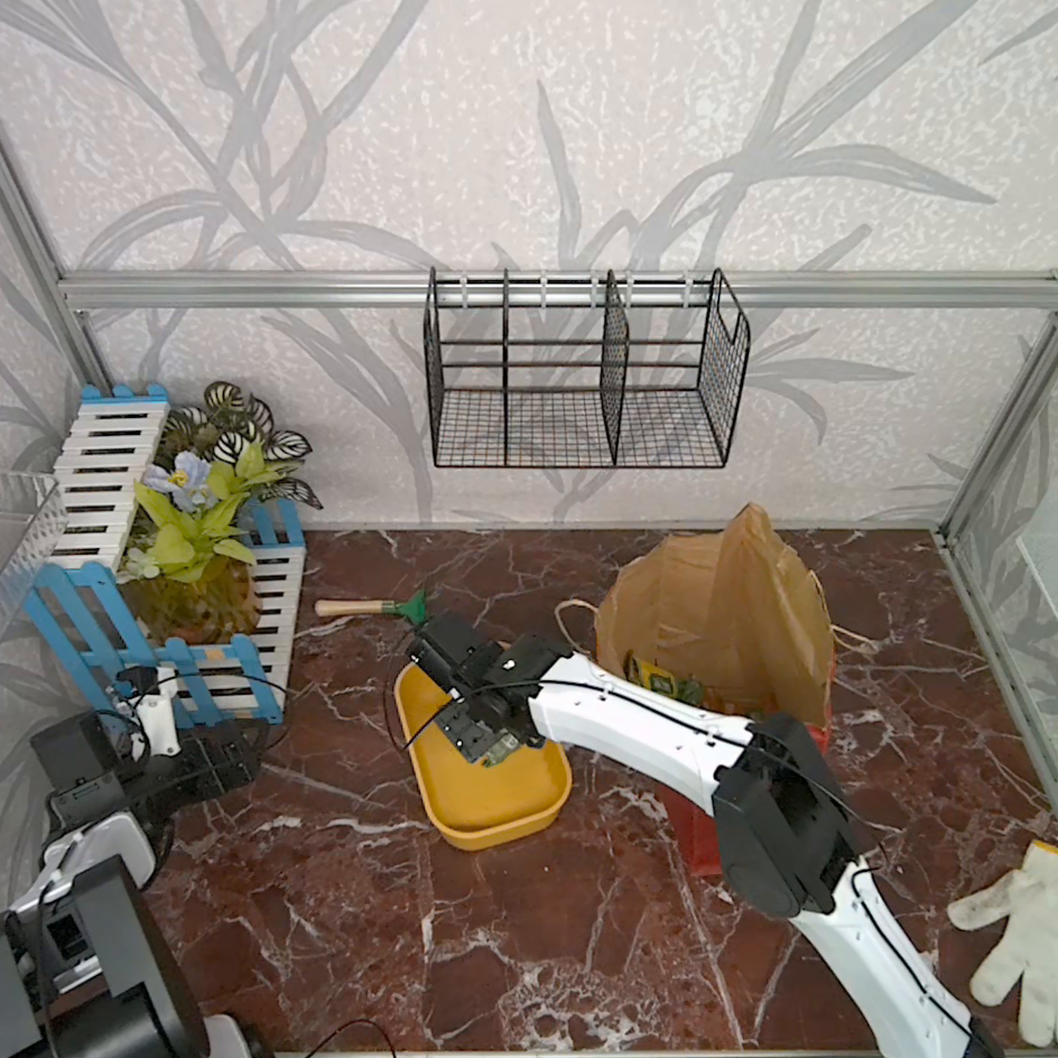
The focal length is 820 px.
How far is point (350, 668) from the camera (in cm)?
108.1
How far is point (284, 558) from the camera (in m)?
1.191
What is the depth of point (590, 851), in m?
0.918
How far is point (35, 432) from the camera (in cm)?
95.5
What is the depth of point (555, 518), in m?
1.271
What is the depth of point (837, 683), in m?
1.063
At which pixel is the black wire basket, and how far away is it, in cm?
(519, 370), 107.5 cm
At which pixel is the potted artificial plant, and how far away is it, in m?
(196, 574), 0.923 m
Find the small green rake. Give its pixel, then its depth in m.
(417, 610), 1.161 m
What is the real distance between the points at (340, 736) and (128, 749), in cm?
25.8
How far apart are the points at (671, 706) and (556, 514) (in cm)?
67.4
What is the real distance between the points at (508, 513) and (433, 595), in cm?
18.5
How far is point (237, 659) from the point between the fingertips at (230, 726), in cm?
7.5
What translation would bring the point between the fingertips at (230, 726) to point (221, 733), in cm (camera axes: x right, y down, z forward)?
2.3, -0.7, -9.0
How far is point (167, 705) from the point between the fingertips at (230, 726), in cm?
10.1
